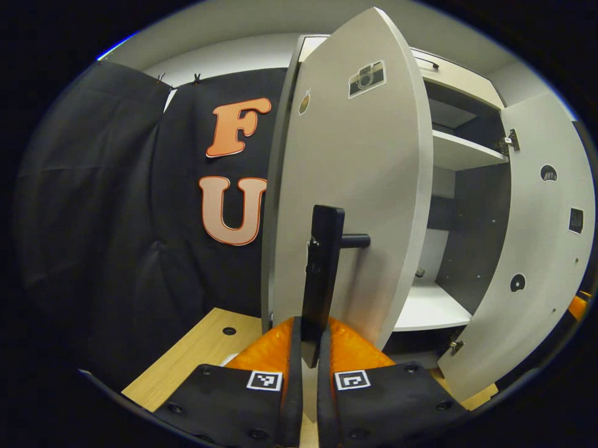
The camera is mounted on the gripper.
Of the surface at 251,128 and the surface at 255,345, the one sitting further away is the surface at 251,128.
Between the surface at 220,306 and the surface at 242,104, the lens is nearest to the surface at 242,104.
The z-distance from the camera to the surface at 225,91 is 12 in.
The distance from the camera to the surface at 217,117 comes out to 13 in.
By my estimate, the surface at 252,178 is 13 in from the camera.
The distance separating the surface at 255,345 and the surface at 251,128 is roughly 14 in.
